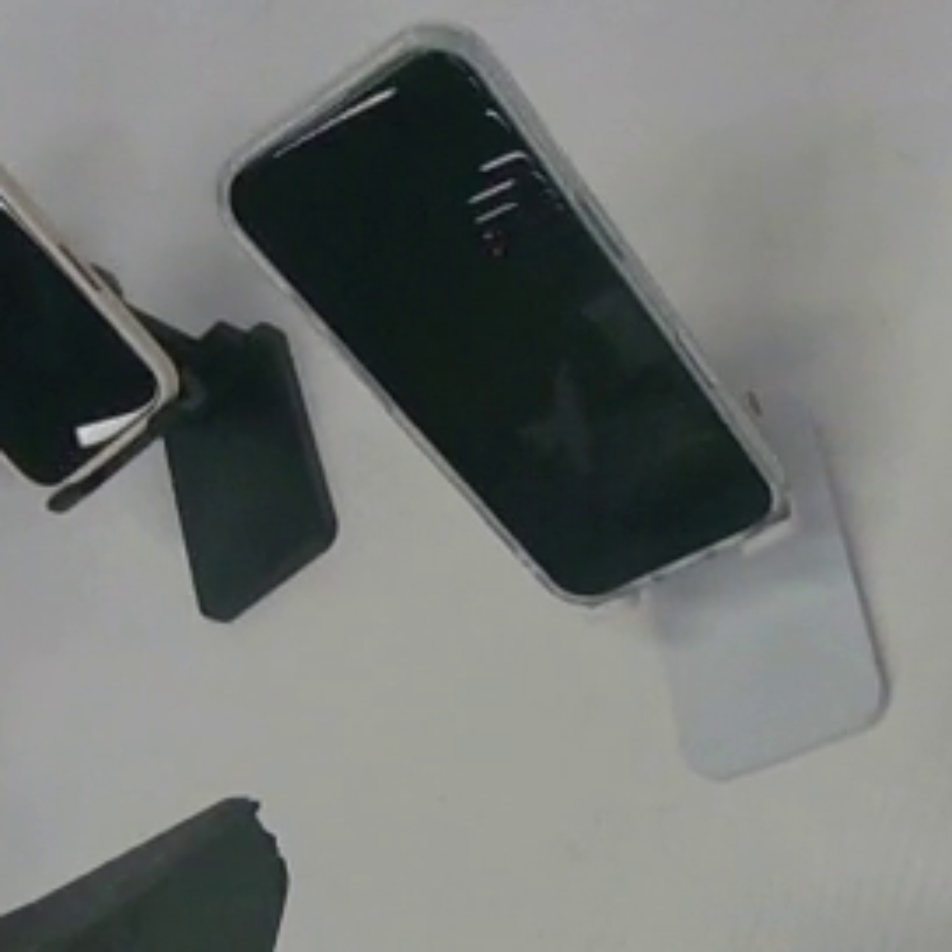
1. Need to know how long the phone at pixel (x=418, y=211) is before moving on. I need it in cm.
14.4 centimeters
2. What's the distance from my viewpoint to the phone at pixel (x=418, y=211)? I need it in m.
0.306 meters
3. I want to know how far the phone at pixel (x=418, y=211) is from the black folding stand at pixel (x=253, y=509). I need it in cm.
25.7 centimeters
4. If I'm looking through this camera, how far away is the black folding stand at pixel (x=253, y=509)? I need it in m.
0.535 meters
